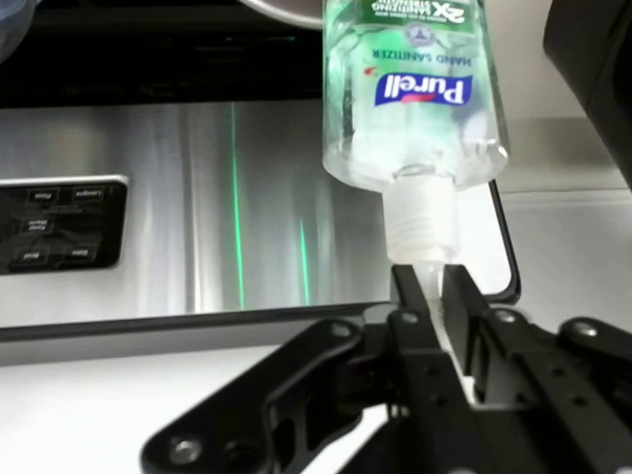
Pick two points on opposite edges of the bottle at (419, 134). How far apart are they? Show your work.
Physical size ≈ 7.1 cm
Edge pixels: (323, 134), (505, 134)
Apparent size = 505 - 323 = 182 px
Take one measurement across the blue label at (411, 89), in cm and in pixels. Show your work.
Physical size ≈ 3.6 cm
Edge pixels: (376, 89), (471, 89)
Apparent size = 471 - 376 = 95 px
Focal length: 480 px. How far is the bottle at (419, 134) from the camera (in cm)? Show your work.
Depth = focal length · physical size / apparent size = 480 · 7.1 / 182 = 18.7 cm
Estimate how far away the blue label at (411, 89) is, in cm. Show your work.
Depth = focal length · physical size / apparent size = 480 · 3.6 / 95 = 18.2 cm
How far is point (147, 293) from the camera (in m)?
0.308
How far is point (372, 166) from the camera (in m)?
0.186
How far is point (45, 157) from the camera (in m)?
0.345
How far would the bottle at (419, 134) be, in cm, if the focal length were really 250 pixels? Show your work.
Depth = focal length · physical size / apparent size = 250 · 7.1 / 182 = 9.8 cm
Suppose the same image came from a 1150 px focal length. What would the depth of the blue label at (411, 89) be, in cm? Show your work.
Depth = focal length · physical size / apparent size = 1150 · 3.6 / 95 = 43.6 cm
